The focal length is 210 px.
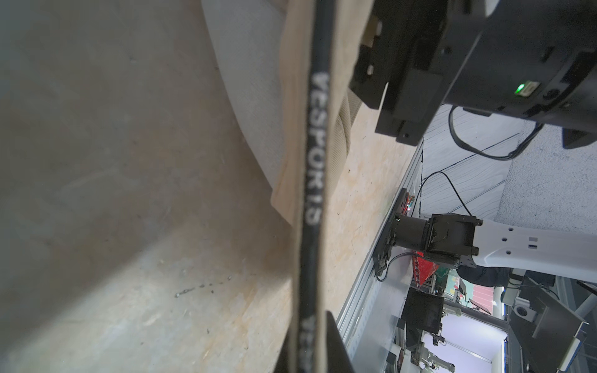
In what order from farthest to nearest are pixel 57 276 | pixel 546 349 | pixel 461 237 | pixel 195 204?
pixel 546 349 > pixel 461 237 > pixel 195 204 > pixel 57 276

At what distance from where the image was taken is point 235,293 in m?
0.142

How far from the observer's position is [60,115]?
6.9 cm

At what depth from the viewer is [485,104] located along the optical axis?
11.0cm

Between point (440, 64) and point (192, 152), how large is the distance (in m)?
0.114

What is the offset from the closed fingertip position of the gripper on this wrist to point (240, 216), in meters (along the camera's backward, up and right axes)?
(-0.040, 0.039, -0.042)

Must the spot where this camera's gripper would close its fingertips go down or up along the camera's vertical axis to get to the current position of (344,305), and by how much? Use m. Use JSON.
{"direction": "down", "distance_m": 0.098}

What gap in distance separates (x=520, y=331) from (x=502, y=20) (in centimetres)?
90.5

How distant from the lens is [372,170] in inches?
12.52

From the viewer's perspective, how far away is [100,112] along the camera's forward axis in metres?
0.076

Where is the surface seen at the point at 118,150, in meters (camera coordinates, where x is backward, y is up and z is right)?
(-0.082, 0.018, -0.074)

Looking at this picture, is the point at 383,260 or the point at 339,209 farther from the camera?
the point at 383,260

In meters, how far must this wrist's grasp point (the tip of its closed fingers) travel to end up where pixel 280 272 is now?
0.085

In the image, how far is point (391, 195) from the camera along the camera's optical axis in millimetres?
428

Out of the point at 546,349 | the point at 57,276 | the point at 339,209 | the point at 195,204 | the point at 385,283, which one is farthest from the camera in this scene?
the point at 546,349

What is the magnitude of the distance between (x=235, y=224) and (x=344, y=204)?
0.512ft

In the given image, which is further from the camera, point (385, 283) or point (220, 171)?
point (385, 283)

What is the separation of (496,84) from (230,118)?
0.136 m

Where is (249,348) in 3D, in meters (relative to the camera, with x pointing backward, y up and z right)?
(-0.162, -0.110, -0.044)

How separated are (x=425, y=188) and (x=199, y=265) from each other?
0.772 metres

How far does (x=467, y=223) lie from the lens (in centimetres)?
35.5

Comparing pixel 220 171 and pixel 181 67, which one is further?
pixel 220 171

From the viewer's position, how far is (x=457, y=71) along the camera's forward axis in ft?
0.266

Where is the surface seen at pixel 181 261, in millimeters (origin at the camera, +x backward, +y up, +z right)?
(-109, -31, -65)

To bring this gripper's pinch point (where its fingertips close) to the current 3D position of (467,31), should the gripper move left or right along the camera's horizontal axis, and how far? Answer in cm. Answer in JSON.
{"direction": "right", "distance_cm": 5.4}

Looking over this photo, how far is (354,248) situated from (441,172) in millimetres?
521

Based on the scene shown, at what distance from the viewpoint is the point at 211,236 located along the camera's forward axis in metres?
0.120
